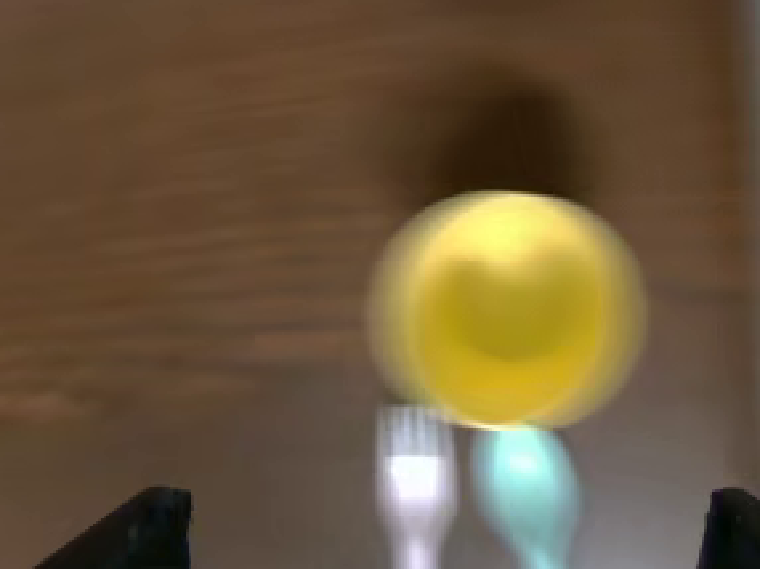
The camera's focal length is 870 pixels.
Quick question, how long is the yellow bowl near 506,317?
~4.5 inches

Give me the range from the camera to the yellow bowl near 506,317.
~11.4 inches

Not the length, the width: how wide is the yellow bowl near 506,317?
~3.0 inches

